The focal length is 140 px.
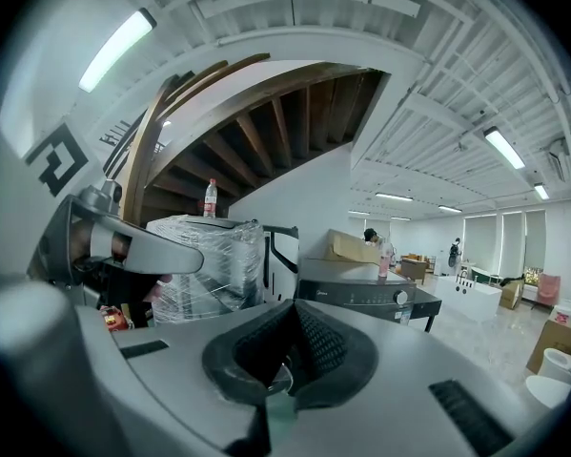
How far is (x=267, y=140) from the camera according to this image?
52.18 inches

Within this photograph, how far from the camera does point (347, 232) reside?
198.6 cm

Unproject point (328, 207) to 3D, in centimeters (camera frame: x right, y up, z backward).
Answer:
(61.2, 30.2, -199.3)

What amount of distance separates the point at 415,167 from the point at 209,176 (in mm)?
3612

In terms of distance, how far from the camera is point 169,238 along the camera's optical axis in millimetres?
644

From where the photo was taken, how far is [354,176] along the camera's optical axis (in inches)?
131.46

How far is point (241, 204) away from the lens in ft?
6.771

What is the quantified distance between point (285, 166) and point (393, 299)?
6.238 feet

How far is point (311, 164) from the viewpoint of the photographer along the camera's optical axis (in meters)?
1.984

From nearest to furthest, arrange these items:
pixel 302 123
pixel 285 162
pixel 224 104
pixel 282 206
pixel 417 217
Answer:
pixel 224 104 → pixel 302 123 → pixel 285 162 → pixel 282 206 → pixel 417 217

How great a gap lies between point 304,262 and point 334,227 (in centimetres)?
121.2

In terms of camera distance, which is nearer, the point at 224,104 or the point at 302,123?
the point at 224,104

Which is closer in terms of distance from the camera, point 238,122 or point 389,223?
point 238,122

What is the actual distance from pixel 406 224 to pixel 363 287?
20.943ft

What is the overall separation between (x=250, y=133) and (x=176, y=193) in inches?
35.33

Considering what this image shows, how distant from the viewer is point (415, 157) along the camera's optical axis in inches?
75.49

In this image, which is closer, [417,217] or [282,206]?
[282,206]

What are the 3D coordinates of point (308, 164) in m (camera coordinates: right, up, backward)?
(0.326, 0.935, -1.985)

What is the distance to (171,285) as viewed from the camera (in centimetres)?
62.9

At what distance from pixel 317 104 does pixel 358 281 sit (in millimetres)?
1477

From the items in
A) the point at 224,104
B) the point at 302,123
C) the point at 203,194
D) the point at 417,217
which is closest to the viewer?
the point at 224,104

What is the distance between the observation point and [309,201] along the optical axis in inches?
78.73

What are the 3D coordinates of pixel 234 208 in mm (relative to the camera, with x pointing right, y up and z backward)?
(-747, 295, -2073)
